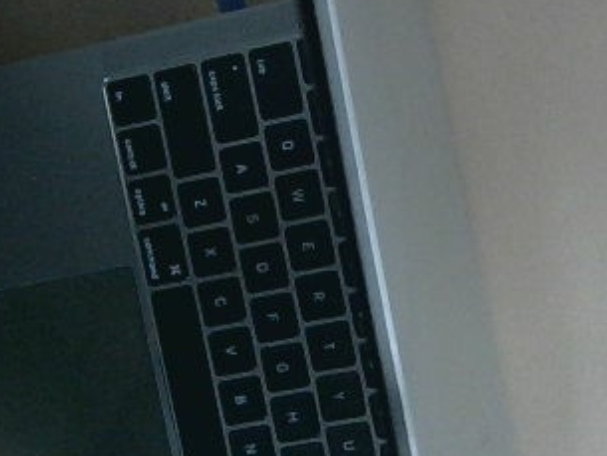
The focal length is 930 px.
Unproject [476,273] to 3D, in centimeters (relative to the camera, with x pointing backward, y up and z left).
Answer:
(-33.7, -1.7, -6.3)

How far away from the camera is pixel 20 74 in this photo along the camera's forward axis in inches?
14.42

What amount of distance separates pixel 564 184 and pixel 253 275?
120 mm

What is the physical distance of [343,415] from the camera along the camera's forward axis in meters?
0.35

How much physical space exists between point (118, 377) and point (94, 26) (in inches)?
5.37

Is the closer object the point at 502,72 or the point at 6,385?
the point at 502,72

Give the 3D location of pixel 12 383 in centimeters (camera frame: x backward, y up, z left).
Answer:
(-37.4, -6.1, 11.5)

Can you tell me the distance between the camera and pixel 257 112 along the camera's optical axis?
347mm

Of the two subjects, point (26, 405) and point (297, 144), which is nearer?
point (297, 144)

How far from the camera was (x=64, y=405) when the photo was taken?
37.0 cm

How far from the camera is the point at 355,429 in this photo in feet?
1.14

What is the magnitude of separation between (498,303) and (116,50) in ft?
0.57

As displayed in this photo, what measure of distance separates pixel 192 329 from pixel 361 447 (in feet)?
0.26

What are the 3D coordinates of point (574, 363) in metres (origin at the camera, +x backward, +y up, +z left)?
(-0.337, -0.050, -0.100)

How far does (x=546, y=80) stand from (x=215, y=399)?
0.565 feet

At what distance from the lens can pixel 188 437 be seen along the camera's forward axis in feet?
1.18

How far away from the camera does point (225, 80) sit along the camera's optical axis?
13.72 inches

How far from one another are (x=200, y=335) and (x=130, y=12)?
0.417 feet

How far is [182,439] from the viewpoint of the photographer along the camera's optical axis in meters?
0.36

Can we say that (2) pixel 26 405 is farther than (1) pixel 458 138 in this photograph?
Yes

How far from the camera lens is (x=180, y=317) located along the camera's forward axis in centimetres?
35.7
